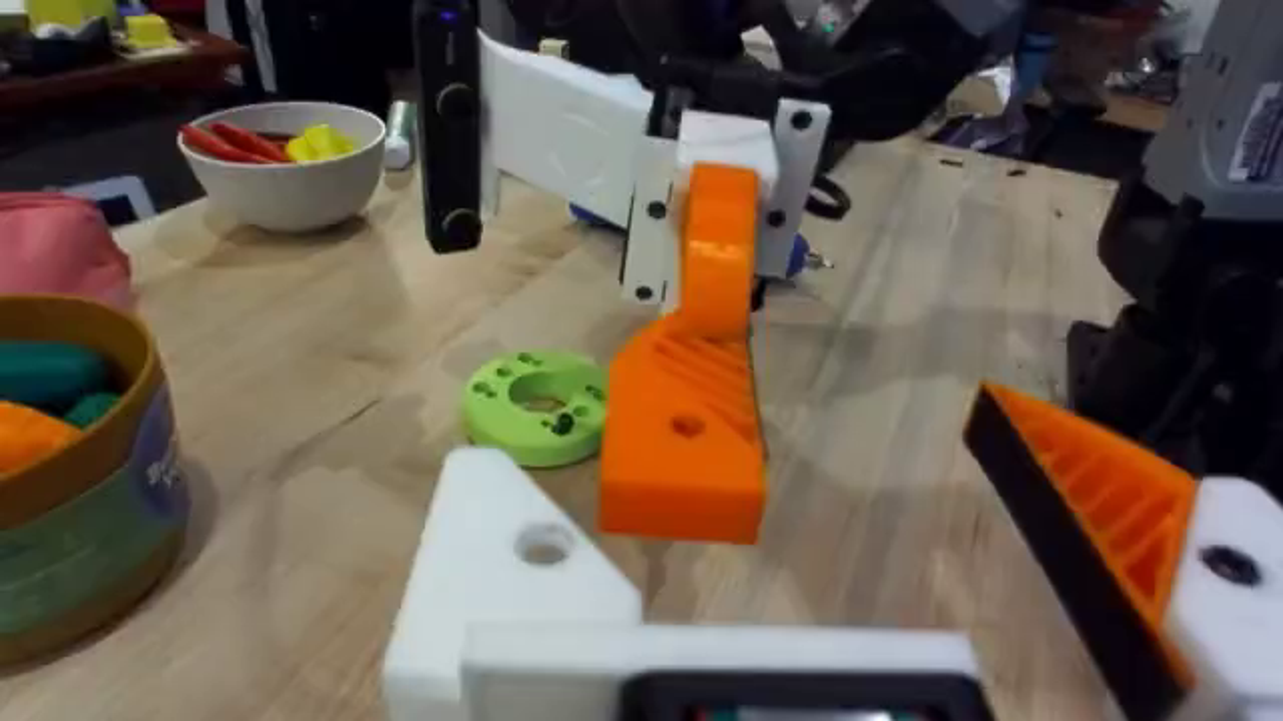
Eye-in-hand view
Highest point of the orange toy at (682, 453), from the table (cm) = 20.2
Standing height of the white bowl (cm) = 6.6
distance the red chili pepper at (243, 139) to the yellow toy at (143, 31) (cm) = 104.5
